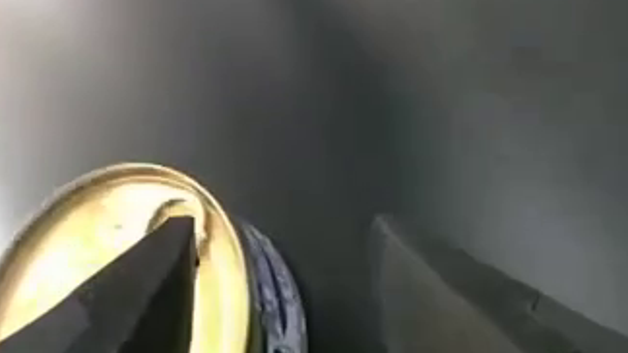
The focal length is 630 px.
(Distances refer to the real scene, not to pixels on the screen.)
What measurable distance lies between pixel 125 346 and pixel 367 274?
0.106 metres

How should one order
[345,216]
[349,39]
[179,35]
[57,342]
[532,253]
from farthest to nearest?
[179,35], [349,39], [345,216], [532,253], [57,342]

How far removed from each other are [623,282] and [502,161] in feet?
0.122

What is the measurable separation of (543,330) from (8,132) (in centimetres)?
24.0

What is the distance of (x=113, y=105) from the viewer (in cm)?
23.1

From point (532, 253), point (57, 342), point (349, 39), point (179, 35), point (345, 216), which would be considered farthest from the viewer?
point (179, 35)

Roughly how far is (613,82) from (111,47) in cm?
18.0

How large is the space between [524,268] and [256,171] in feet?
0.259

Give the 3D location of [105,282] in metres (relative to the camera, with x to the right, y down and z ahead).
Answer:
(-0.026, 0.013, 0.075)

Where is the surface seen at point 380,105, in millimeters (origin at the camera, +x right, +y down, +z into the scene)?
(18, -20, 181)

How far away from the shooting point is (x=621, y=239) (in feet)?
0.467

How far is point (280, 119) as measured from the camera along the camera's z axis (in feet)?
0.637

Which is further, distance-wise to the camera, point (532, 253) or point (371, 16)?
point (371, 16)

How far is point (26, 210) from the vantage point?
0.225 meters

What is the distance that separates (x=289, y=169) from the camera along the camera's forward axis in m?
0.184

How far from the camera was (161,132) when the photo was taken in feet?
0.700

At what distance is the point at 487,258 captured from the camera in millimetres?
152

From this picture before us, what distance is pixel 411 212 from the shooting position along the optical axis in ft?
0.536

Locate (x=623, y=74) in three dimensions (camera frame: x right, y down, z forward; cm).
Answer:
(7.3, -2.4, 15.7)

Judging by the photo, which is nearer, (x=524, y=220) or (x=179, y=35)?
(x=524, y=220)

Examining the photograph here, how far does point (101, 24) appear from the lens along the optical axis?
0.845ft

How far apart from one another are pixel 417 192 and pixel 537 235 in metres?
0.030

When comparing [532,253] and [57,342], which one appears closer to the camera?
[57,342]
